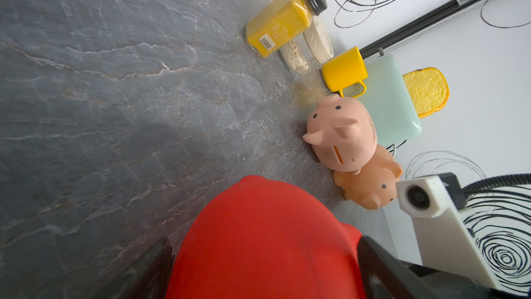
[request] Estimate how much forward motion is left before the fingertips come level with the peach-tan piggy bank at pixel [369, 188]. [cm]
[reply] 19.2
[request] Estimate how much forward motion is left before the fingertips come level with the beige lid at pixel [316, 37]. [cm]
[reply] 27.8
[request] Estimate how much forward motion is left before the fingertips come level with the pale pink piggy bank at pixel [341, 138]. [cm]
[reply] 18.2
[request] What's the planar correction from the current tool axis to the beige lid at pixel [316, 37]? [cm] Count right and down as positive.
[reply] [8.5, -6.9]
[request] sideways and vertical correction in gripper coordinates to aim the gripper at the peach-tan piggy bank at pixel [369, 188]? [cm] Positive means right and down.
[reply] [18.0, 14.6]
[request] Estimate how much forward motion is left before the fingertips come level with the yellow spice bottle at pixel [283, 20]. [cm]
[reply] 21.4
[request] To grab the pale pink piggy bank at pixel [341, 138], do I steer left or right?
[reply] right
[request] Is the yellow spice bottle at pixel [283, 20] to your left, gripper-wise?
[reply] no
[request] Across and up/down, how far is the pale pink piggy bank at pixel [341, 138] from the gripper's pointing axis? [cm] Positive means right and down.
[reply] [11.3, 5.0]
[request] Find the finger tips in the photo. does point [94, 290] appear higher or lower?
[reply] lower
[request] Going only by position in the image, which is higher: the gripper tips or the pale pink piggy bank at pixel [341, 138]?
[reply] the pale pink piggy bank at pixel [341, 138]
